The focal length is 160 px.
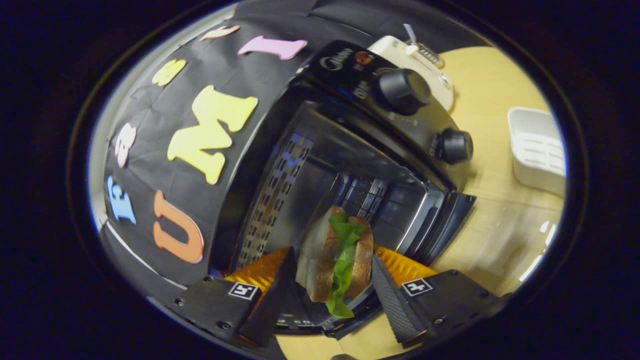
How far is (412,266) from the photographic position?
88mm

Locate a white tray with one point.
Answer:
(537, 149)

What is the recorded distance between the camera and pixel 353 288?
0.097 m

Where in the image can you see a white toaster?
[425,60]

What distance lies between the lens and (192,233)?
1.425 ft

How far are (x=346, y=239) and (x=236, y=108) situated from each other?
1.808 feet

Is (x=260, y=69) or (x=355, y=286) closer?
(x=355, y=286)

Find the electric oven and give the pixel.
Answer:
(350, 164)

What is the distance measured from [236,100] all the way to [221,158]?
233 mm

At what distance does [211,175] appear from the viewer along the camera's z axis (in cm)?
44.7

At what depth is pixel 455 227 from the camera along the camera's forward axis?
12.2cm

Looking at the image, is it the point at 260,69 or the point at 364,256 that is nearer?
the point at 364,256

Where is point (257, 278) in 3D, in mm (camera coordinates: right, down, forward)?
(-40, 67, 77)

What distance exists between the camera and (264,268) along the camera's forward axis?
93mm

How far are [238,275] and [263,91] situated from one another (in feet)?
1.849

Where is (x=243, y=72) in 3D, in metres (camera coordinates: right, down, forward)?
(-0.286, -0.461, 0.393)

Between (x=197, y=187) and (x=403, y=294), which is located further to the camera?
(x=197, y=187)

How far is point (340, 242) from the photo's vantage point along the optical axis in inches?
4.39

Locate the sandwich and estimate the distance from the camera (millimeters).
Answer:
[335,262], 105 millimeters

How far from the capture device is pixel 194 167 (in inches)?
16.92

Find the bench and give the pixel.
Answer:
(492, 170)

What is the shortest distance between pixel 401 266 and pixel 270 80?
62.2 cm
